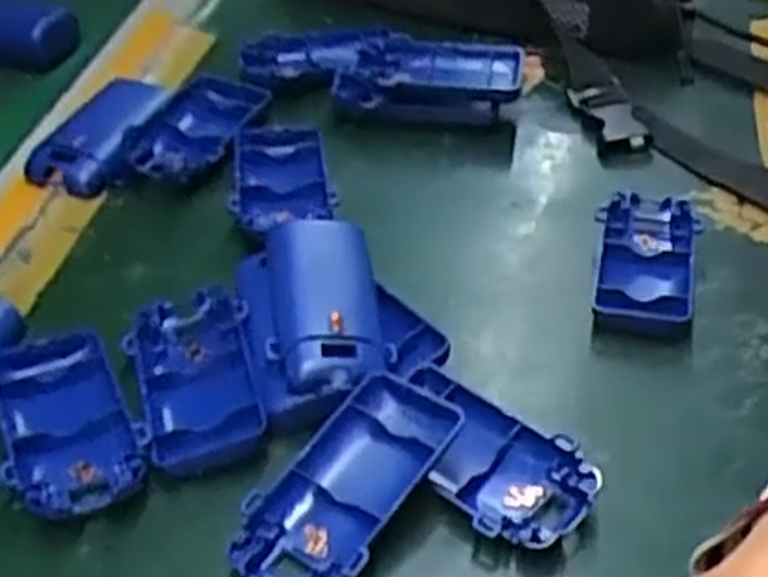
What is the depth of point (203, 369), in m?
0.407
